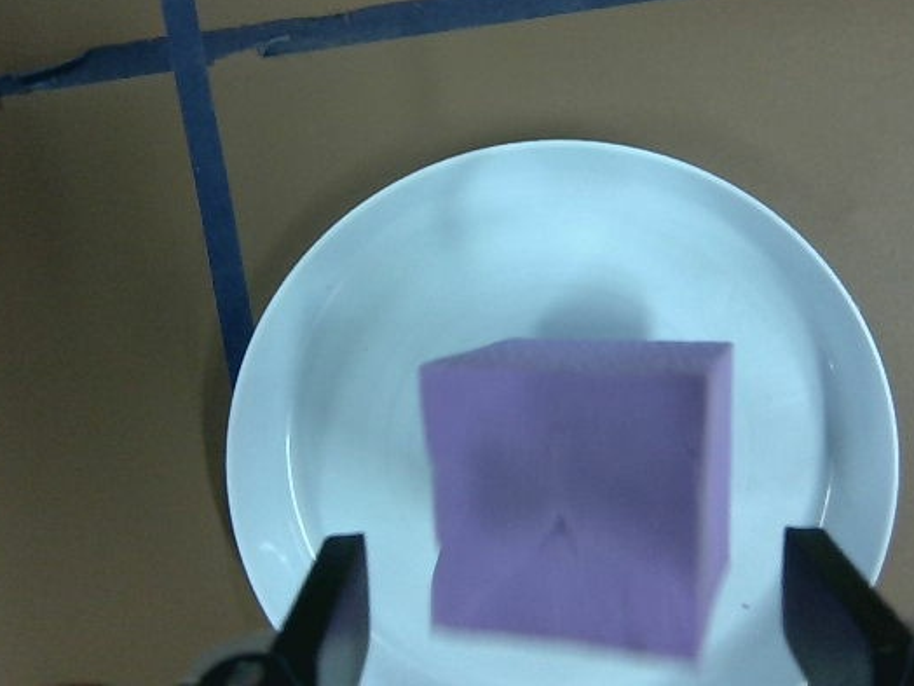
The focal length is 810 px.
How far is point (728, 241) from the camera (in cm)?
23.0
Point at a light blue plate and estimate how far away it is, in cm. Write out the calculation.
Position in the image: (532, 240)
Opposite edges: (232, 413), (893, 413)
Apparent size = 893 − 232 = 661 px
Physical size ≈ 18.8 cm
Depth = focal length × physical size / apparent size = 810 × 18.8 / 661 = 23.0 cm
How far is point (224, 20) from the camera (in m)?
0.234
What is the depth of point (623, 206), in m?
0.230
